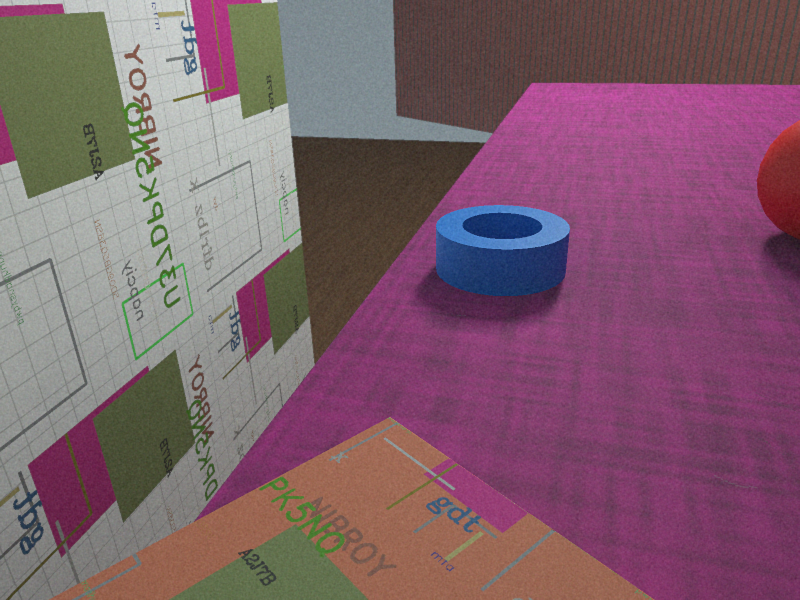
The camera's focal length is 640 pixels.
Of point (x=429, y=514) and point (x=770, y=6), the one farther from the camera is point (x=770, y=6).
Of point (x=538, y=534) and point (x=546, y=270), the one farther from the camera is point (x=546, y=270).
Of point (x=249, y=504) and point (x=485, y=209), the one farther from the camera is point (x=485, y=209).
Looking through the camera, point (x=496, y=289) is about 24.0 cm away.
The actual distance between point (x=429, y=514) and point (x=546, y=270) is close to 15.5 cm.
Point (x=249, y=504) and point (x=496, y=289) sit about 15.4 cm from each other.
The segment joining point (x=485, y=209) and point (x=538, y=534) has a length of 19.4 cm.
